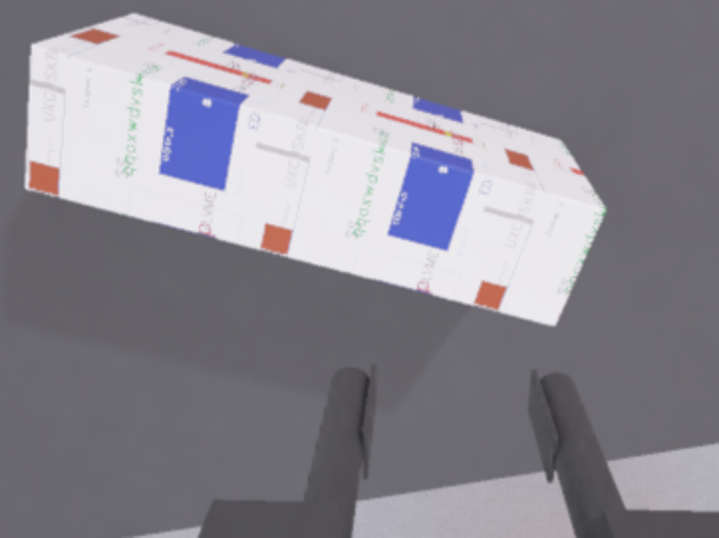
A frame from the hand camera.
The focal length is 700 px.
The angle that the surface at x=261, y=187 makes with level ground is 0 degrees.
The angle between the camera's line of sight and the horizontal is 64 degrees.
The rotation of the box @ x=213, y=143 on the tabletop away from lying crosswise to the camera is 14 degrees.
